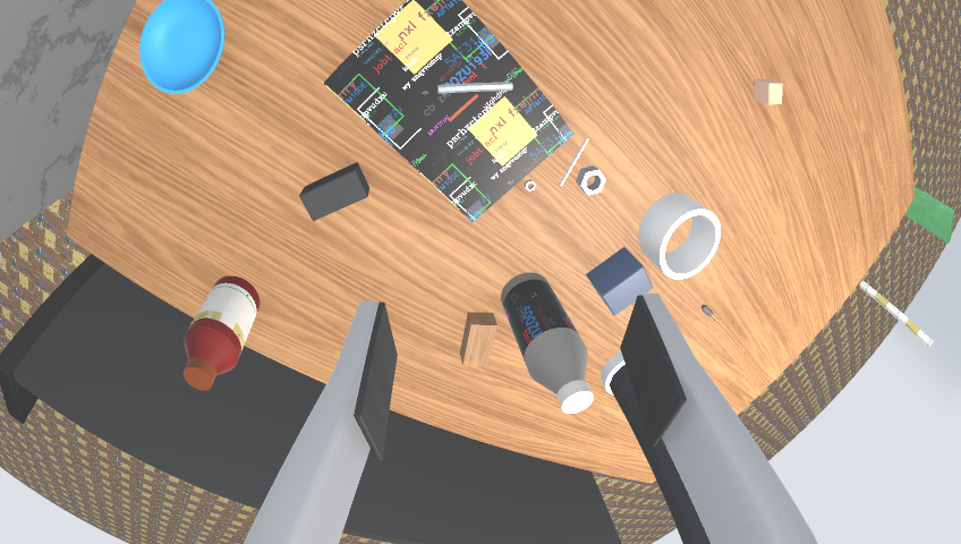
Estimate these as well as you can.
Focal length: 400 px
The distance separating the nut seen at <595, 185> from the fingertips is 12.6 inches.
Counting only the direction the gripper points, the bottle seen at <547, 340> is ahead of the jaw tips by 6.1 inches.
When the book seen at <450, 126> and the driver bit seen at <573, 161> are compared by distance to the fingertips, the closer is the book.
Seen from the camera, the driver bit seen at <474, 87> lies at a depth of 11.8 inches.
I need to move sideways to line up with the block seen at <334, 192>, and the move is 5.2 inches left.
